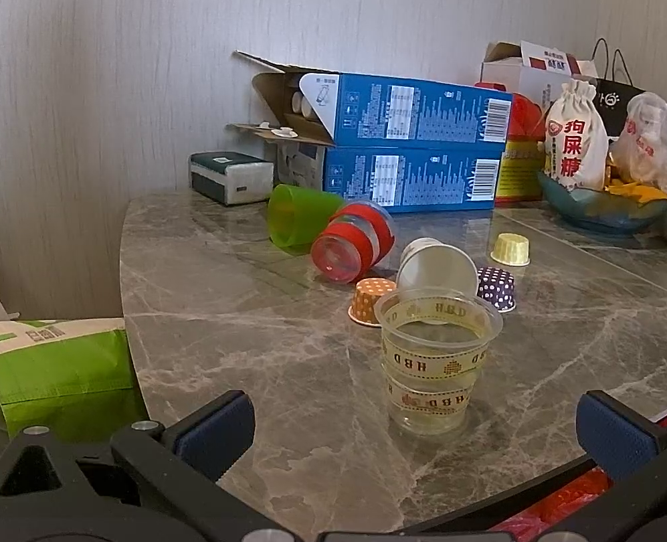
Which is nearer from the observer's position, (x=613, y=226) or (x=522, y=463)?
(x=522, y=463)

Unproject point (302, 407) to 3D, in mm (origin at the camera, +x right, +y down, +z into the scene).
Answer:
(-22, 89, 321)

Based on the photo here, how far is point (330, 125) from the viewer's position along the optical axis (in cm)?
65.4

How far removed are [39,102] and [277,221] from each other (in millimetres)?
500

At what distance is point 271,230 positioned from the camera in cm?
61.4

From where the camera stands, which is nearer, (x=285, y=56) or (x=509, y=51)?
(x=285, y=56)

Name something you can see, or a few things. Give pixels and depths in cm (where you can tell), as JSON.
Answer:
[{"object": "white paper cup", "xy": [437, 267], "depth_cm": 41.7}, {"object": "clear plastic cup", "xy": [435, 361]}, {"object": "marble table", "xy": [254, 314], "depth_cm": 43.9}, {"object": "red-banded clear cup", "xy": [350, 245]}, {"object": "green cup", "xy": [300, 214], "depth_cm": 56.5}]

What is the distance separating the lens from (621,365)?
0.366m

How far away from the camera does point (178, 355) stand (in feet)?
1.219

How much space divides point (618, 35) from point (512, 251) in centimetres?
90.1

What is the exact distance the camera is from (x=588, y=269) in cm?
57.3

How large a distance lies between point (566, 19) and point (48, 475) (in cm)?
133.6

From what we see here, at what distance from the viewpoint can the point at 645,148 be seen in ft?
2.164

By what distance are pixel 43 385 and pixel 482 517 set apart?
42.0cm

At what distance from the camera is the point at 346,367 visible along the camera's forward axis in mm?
366

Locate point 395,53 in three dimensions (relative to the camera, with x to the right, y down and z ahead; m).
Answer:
(0.112, -0.435, 0.927)

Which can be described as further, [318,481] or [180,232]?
[180,232]

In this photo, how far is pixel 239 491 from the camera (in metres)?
0.249
